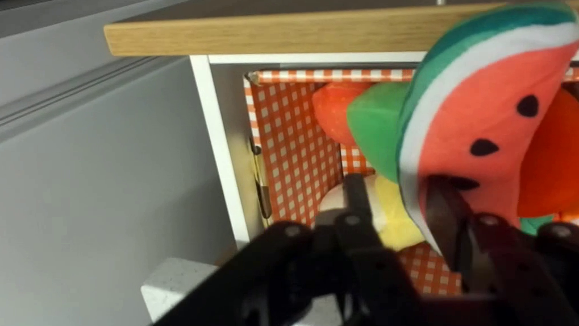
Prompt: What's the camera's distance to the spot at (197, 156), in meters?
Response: about 0.445 m

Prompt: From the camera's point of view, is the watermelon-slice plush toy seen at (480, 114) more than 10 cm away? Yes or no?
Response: yes

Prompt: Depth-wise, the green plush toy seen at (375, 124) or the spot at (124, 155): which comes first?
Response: the green plush toy seen at (375, 124)

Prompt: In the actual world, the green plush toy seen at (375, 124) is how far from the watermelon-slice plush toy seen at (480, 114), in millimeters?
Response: about 105 mm

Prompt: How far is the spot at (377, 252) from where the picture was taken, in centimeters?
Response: about 10.3 cm

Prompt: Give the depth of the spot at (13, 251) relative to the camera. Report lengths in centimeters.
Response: about 28.8 cm

